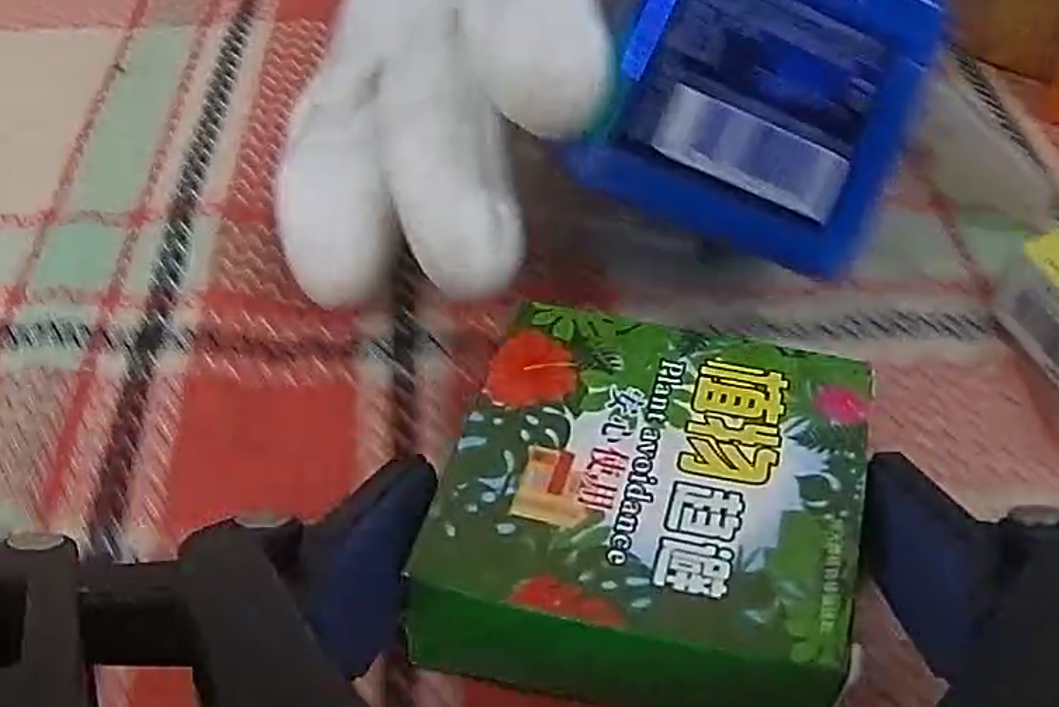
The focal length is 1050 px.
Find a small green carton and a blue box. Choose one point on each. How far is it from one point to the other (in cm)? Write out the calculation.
Small green carton: pixel (645, 513), depth ≈ 13.3 cm
Blue box: pixel (777, 56), depth ≈ 17.3 cm
Gap in the image plane ≈ 6.9 cm
Depth gap = 17.3 - 13.3 = 4.0 cm
Total distance = √(gap in the image plane² + depth gap²) = √(6.9² + 4.0²) = 8.0 cm
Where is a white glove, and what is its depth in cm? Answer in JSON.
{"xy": [511, 6], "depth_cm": 17.8}
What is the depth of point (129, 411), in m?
0.169
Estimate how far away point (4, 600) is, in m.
0.079
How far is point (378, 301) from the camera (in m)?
0.199
